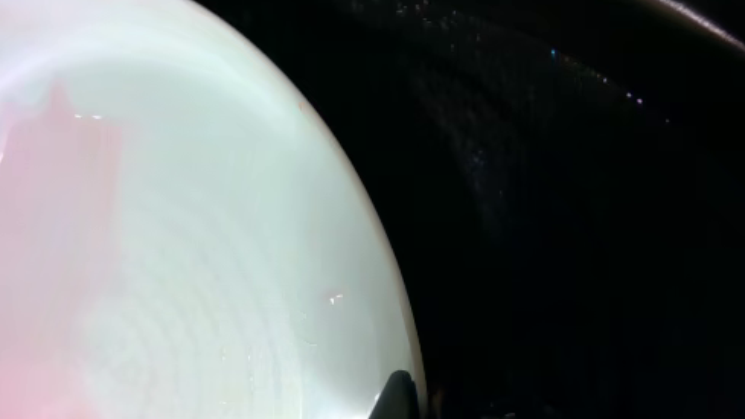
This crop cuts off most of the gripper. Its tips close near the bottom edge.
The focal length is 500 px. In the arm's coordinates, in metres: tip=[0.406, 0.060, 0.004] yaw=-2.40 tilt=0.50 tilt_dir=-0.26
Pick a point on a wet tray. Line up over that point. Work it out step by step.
Wet tray: at (658, 230)
Where the gripper would land: (426, 387)
Error right in the image: about 0.045 m
Error up in the image: about 0.035 m
Image right, in the arm's axes = (cos(yaw), sin(yaw)) = (cos(-2.40), sin(-2.40)) = (-0.737, -0.675)
Image up, in the arm's axes = (-sin(yaw), cos(yaw)) = (0.675, -0.737)
Move = error right * image right + error up * image up = 0.045 * (-0.737, -0.675) + 0.035 * (0.675, -0.737) = (-0.010, -0.056) m
Goal = tip + move = (0.406, 0.060) + (-0.010, -0.056) = (0.396, 0.004) m
Distance to move = sqrt((-0.010)^2 + (-0.056)^2) = 0.057 m
Lined up already (within 0.02 m)? 0.057 >= 0.02, so no
